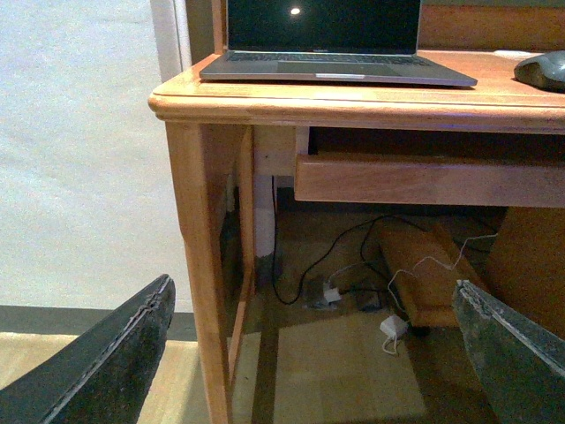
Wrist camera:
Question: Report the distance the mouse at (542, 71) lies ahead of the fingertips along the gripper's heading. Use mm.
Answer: 333 mm

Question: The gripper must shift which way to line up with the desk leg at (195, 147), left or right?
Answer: Left

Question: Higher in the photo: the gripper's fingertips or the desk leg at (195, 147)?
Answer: The desk leg at (195, 147)

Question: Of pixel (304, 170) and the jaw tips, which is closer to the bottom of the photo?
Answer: The jaw tips

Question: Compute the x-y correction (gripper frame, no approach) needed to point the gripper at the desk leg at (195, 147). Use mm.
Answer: Left: 99 mm and down: 52 mm

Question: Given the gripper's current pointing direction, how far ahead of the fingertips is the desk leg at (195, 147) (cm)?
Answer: 27.6 cm

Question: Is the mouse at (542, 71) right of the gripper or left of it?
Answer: Right

